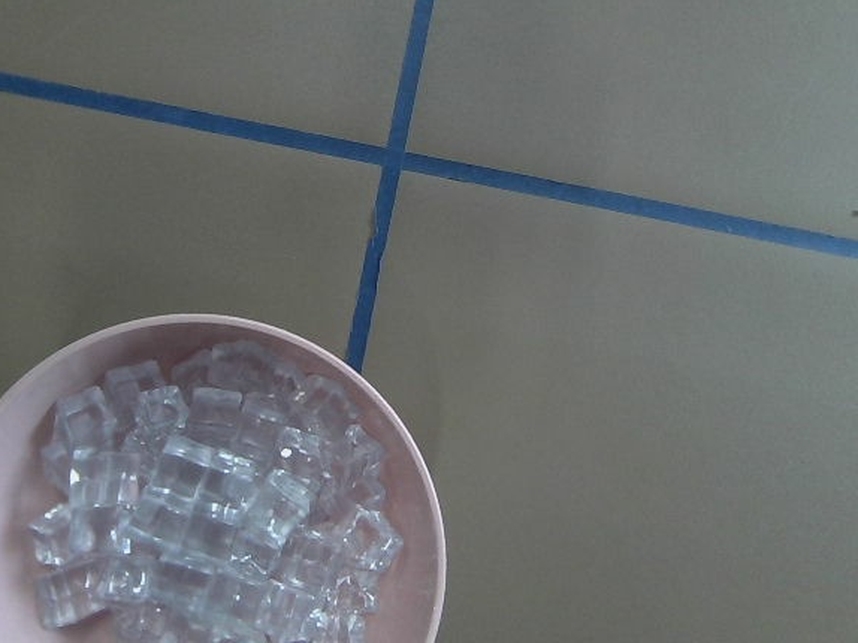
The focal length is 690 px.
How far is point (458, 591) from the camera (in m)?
0.376
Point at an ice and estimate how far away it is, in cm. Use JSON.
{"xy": [53, 527], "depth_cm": 31.6}
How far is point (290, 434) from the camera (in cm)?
32.5
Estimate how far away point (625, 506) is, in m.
0.381
